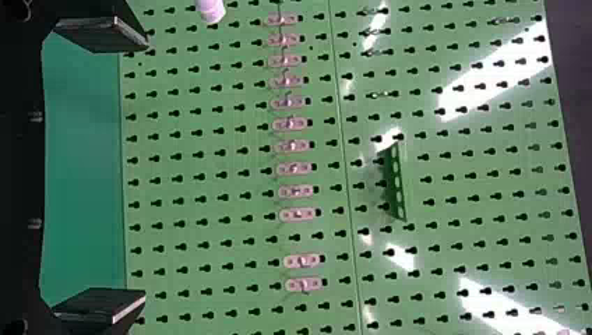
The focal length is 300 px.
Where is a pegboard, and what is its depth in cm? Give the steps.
Position in the image: (443, 232)
Opposite edges: (124, 167), (568, 167)
Size in the image = 568 - 124 = 444 px
Actual size ≈ 100.0 cm
Distance from the camera = focal length · actual size / size in the image = 300 · 100.0 / 444 = 67.6 cm
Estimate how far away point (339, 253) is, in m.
0.649
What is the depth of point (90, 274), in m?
0.548
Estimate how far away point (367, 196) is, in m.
0.662
